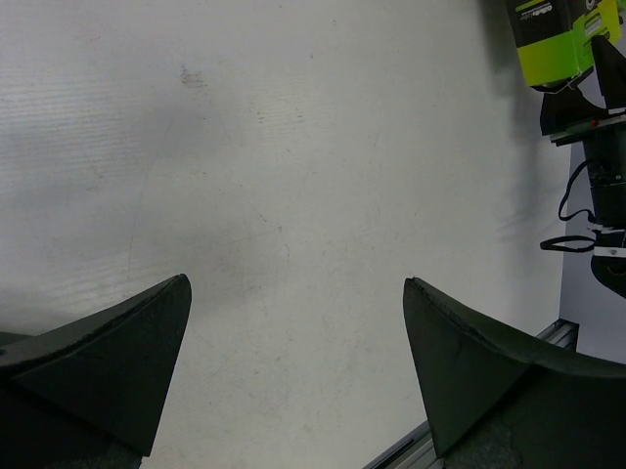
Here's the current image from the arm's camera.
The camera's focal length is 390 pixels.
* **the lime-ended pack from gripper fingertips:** 40.7 cm
